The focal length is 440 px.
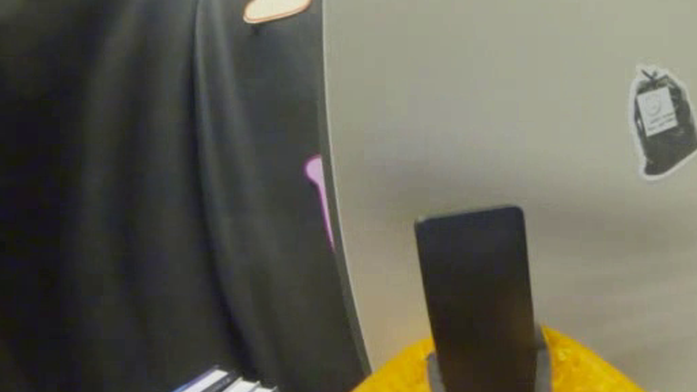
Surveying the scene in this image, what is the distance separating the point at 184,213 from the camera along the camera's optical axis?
66.4 cm

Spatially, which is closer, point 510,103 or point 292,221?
point 510,103

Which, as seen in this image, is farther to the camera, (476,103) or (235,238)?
(235,238)

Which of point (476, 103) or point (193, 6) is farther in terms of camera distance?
point (193, 6)

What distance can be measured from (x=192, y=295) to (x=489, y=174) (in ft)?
1.986

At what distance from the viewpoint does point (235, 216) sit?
67.3 centimetres

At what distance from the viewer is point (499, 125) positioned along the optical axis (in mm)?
141

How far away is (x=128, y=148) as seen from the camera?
2.078 feet

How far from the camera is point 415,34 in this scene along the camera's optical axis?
141 millimetres

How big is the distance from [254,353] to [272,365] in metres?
0.033

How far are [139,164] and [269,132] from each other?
224mm

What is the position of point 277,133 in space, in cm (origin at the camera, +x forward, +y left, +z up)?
(69.9, 11.5, 10.8)

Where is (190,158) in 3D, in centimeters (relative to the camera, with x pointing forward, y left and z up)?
(68.6, 25.8, 6.0)

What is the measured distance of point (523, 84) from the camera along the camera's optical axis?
138 millimetres

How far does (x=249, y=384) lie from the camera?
0.287 m

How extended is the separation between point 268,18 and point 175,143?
0.303 metres

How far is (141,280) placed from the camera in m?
0.608

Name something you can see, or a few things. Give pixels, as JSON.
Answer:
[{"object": "cabinet door", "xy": [575, 52]}, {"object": "dark flat handle", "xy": [477, 342]}]
